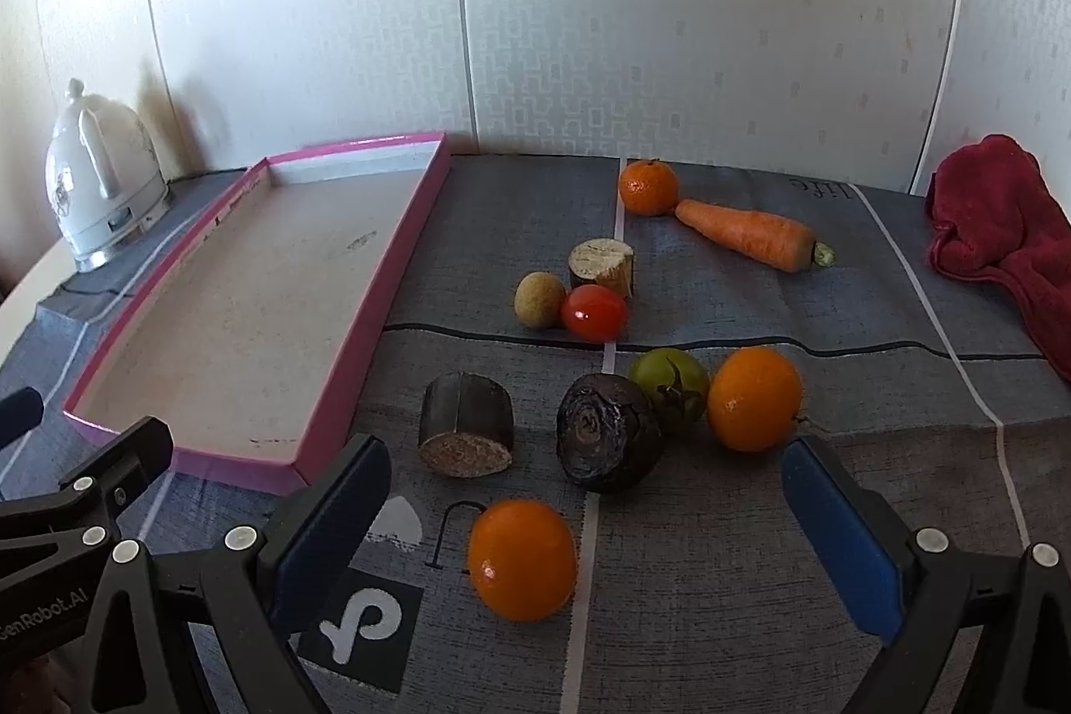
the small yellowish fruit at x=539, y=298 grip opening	2 centimetres
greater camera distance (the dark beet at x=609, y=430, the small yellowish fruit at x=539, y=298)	The small yellowish fruit
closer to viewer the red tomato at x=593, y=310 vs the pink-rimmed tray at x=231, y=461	The pink-rimmed tray
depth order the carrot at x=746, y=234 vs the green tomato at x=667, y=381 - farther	The carrot
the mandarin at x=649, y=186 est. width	4 centimetres
